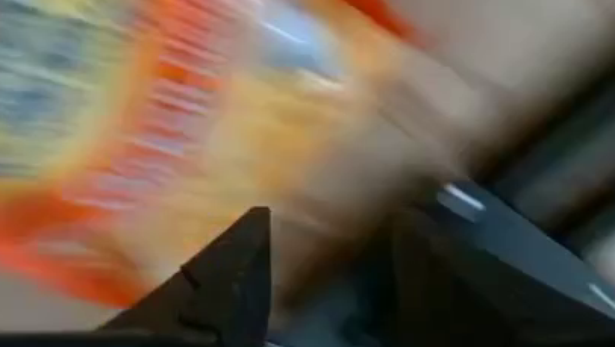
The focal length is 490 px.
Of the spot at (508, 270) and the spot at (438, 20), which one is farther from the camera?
Seen from the camera, of the spot at (438, 20) and the spot at (508, 270) the further one is the spot at (438, 20).

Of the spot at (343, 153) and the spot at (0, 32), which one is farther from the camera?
Seen from the camera, of the spot at (0, 32) and the spot at (343, 153) the further one is the spot at (343, 153).

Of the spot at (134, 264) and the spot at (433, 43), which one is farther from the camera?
Seen from the camera, of the spot at (433, 43) and the spot at (134, 264) the further one is the spot at (134, 264).

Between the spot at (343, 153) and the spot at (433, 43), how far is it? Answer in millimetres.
The actual distance between the spot at (433, 43) and the spot at (343, 153) is close to 53 mm.

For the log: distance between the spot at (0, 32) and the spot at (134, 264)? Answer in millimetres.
The spot at (134, 264) lies at a distance from the spot at (0, 32) of about 108 mm.

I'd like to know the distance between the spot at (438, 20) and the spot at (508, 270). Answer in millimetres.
The vector from the spot at (438, 20) to the spot at (508, 270) has a length of 108 mm.

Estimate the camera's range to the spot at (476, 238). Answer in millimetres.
Judging by eye, the spot at (476, 238) is 194 mm from the camera.

